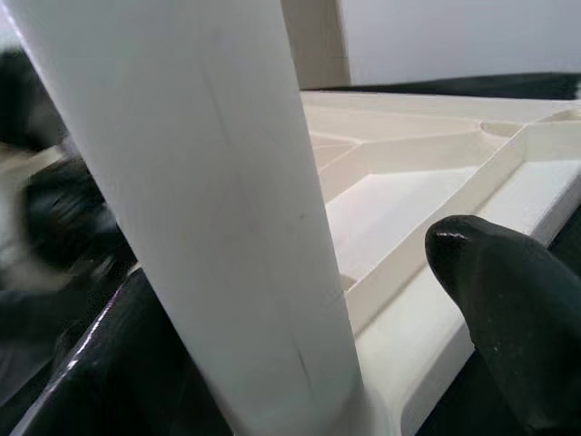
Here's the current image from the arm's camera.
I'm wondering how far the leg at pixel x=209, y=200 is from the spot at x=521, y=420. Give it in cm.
~6.9 centimeters
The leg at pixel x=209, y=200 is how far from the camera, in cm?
The camera is 5.6 centimeters from the leg at pixel x=209, y=200.
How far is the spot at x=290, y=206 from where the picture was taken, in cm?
6.2 centimeters.
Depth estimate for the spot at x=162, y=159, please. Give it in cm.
Somewhere near 5.5 centimeters.
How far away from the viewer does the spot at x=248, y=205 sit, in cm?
About 5.7 centimeters from the camera.
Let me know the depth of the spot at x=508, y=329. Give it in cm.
Estimated at 6.7 centimeters.
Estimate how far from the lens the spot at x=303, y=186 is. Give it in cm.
About 6.3 centimeters.
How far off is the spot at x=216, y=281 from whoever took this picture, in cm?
The spot at x=216, y=281 sits about 6.0 centimeters away.
